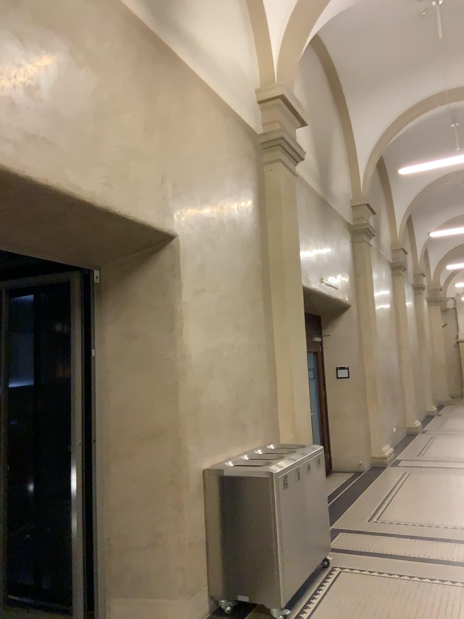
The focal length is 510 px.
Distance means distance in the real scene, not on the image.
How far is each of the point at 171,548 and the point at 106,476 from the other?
0.68 metres

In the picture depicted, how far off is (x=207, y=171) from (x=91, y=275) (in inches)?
54.5

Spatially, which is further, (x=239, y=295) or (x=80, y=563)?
(x=239, y=295)

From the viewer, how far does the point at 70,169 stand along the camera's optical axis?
288 cm

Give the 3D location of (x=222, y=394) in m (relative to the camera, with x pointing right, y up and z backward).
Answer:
(-0.07, -0.76, -4.27)

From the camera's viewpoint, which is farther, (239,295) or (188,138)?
(239,295)

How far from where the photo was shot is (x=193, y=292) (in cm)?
398

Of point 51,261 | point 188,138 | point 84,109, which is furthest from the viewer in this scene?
point 188,138

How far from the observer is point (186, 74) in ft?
13.9

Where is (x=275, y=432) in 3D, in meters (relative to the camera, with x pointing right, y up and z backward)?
(0.43, -1.26, -4.98)

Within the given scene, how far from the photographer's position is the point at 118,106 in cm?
334

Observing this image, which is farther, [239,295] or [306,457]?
[239,295]

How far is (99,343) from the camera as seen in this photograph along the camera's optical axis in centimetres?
381

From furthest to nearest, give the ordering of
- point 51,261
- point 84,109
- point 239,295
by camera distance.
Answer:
point 239,295 → point 51,261 → point 84,109

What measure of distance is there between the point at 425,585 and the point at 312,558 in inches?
35.0

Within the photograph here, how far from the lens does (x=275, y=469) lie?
12.1ft

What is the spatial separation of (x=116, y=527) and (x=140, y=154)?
2600 mm

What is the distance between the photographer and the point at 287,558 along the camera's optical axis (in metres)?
3.64

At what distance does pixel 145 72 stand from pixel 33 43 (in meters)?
1.09

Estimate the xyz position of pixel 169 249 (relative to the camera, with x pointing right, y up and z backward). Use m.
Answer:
(-0.45, 0.39, -3.77)

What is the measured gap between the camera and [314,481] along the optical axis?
4.47 meters

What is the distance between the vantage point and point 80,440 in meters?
3.70

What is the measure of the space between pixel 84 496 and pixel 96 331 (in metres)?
1.17
